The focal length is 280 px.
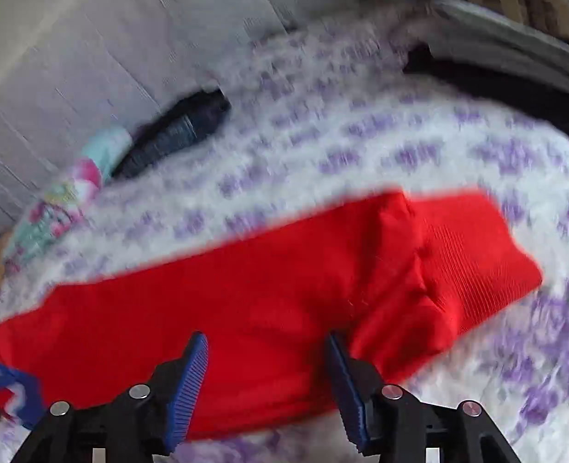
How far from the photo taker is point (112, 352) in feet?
0.572

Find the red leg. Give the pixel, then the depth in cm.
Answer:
(265, 302), 14.4 cm

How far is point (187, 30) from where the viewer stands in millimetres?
615

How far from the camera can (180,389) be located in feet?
0.238

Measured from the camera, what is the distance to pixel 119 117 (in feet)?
2.510

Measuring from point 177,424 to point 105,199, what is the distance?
2.138 feet

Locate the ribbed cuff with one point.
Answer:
[482, 252]

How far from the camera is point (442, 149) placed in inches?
8.54

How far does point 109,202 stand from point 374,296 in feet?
1.947

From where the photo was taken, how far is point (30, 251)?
1.737 feet

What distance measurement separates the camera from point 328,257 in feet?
0.461

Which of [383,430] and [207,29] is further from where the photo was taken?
[207,29]

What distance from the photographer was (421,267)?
11.2cm

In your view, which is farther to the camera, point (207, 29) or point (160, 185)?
point (207, 29)

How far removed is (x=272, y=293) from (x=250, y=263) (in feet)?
0.093

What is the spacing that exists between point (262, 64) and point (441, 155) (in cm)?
57.2

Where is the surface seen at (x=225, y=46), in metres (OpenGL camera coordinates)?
(-0.150, 0.520, -0.656)

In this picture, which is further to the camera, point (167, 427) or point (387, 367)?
point (387, 367)

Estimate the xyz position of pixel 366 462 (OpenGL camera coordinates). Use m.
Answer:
(0.034, -0.088, -0.080)
